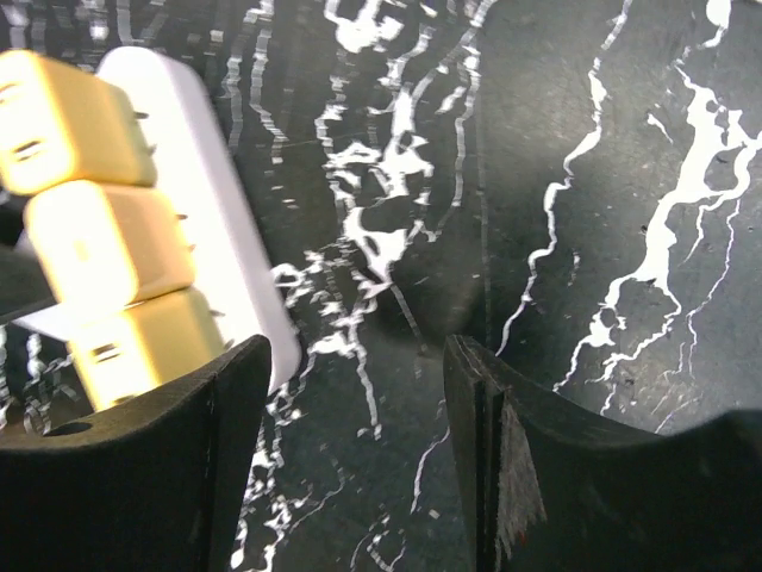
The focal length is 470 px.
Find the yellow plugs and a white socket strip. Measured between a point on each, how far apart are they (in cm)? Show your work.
Yellow plugs: pixel (107, 238), depth ≈ 14.8 cm
White socket strip: pixel (220, 227), depth ≈ 18.6 cm
Offset in the image plane ≈ 2.5 cm
Depth offset = 18.6 − 14.8 = 3.8 cm
Distance = √(offset in the image plane² + depth offset²) = √(2.5² + 3.8²) = 4.5 cm
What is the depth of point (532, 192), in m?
0.168
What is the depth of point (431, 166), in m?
0.179
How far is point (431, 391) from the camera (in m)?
0.200
